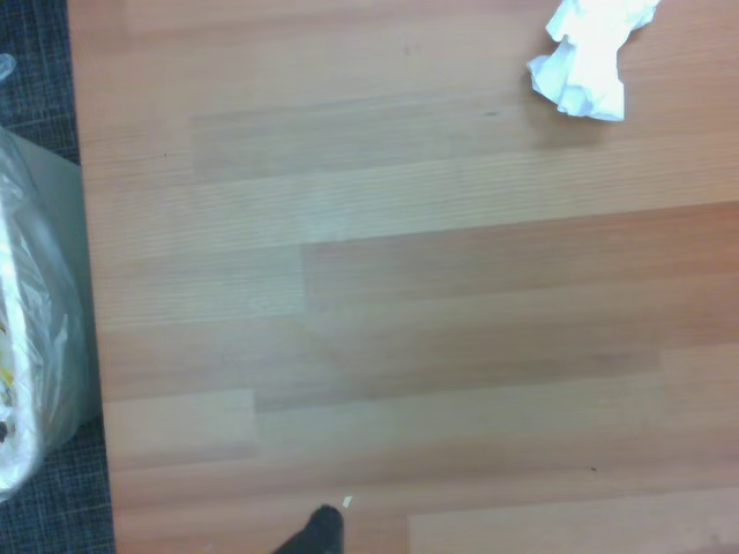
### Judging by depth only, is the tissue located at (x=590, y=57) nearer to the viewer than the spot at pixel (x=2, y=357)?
yep

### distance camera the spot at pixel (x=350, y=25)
43.1 cm

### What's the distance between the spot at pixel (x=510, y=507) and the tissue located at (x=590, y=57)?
26.8 cm

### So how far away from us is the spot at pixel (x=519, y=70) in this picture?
43.0 cm

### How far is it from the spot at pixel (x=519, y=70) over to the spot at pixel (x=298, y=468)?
27.8 cm

